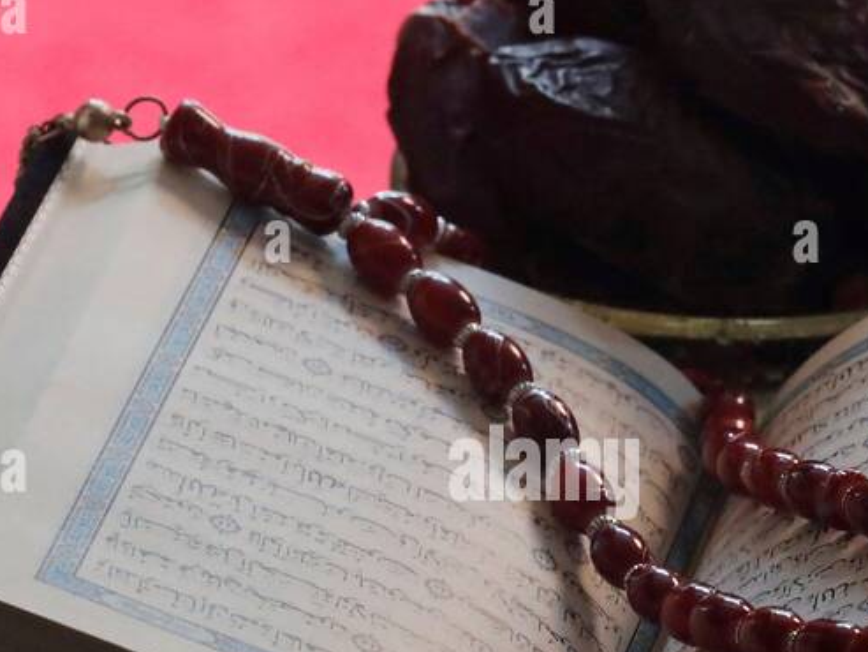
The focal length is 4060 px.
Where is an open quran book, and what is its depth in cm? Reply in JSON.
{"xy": [474, 637], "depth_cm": 44.5}
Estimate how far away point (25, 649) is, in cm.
42.8
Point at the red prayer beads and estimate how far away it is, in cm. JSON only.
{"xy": [782, 485], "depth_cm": 46.4}
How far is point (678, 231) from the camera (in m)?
0.508
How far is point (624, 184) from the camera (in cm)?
50.8
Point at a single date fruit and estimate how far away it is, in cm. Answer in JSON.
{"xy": [645, 177], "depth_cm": 50.7}
